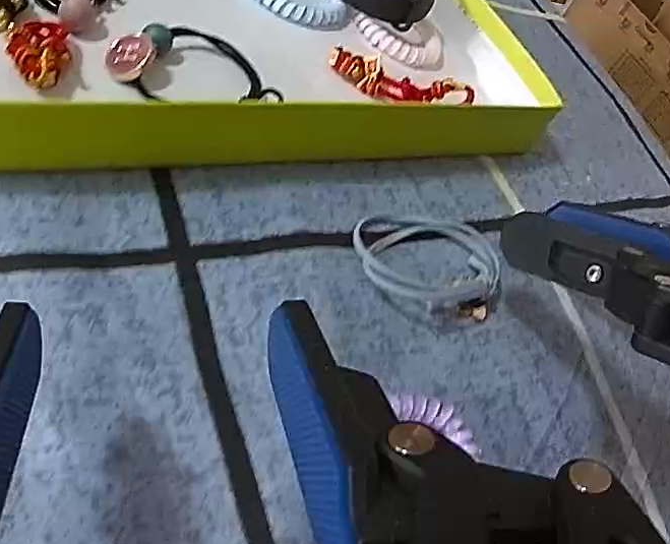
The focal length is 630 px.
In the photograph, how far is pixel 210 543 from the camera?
0.475 ft

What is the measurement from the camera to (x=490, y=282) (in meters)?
0.231

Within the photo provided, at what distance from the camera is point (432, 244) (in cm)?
23.4

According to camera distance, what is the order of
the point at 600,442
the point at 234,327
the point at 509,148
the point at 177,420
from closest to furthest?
the point at 177,420, the point at 234,327, the point at 600,442, the point at 509,148

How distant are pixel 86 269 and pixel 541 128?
0.215 m

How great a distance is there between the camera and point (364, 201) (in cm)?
23.1

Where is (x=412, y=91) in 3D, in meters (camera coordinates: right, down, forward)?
(0.036, -0.077, 0.266)

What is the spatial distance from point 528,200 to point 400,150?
0.072 meters

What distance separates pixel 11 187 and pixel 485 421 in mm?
170

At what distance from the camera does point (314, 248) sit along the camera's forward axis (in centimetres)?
20.7

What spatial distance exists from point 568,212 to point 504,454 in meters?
0.091

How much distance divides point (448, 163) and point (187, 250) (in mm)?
130

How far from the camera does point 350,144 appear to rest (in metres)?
0.230

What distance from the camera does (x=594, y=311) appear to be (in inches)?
10.08

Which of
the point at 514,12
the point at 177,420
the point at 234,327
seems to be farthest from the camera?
the point at 514,12

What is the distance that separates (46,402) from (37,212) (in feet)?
0.201

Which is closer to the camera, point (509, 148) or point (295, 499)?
point (295, 499)

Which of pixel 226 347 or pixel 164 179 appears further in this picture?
pixel 164 179

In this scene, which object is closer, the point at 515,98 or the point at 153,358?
the point at 153,358

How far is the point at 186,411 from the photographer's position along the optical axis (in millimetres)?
162

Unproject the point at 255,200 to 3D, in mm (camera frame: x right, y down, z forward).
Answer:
(-27, -24, 210)

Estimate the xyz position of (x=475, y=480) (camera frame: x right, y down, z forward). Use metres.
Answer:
(0.020, 0.028, 0.081)

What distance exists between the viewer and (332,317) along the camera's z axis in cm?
19.5
